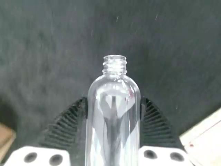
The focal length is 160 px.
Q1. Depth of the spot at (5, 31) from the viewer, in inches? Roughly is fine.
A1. 6 in.

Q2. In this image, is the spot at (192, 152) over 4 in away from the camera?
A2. Yes.

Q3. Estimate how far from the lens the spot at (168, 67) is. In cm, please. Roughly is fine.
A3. 15 cm.

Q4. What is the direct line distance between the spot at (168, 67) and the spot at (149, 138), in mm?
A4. 81 mm.

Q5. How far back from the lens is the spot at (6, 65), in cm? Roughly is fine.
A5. 16 cm.

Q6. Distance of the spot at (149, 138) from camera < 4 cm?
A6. No.

